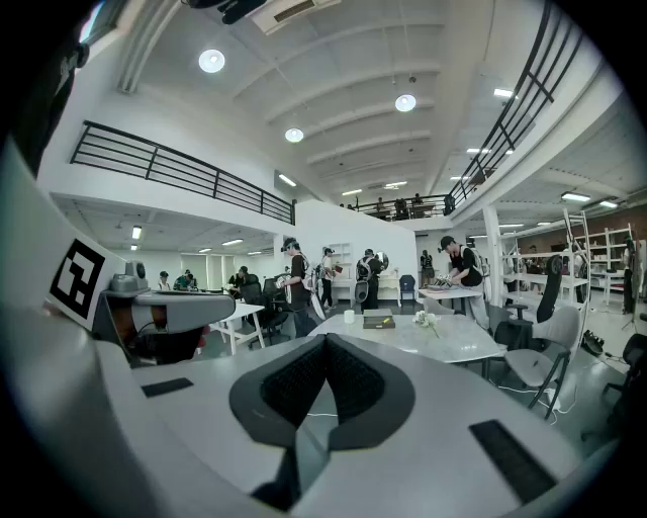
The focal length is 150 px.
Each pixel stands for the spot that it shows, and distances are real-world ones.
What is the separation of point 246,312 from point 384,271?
3804mm

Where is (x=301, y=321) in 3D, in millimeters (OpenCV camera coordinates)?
(-353, 904, 2131)

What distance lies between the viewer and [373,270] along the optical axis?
3.30 m

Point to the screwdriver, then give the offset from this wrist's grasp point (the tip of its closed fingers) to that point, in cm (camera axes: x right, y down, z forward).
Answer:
(386, 321), offset (48.3, 43.0, 99.7)

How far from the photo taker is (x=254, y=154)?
4046 mm

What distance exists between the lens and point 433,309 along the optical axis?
141.5cm

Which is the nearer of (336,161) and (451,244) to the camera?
(451,244)

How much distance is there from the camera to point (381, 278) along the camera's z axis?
4161 millimetres

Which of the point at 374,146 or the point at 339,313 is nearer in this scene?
the point at 339,313

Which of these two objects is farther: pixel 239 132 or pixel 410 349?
pixel 239 132

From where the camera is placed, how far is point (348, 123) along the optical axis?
15.130 ft

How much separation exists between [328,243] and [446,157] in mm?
5849

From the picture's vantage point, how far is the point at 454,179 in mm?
6464

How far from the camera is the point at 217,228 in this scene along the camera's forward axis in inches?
150.65

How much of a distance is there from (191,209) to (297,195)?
571.2 centimetres

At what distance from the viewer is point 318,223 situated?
16.549 ft

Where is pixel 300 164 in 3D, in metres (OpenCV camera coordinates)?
(-1.129, -4.278, 6.170)

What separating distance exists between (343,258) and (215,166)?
4.38m
